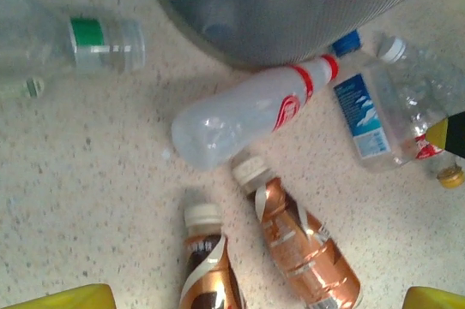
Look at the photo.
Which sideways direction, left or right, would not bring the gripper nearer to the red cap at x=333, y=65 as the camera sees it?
left
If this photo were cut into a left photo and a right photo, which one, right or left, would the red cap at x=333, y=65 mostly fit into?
right
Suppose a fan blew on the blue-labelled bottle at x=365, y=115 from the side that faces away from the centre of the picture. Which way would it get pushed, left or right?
left
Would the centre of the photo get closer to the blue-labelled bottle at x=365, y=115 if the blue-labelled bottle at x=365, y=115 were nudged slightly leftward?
yes
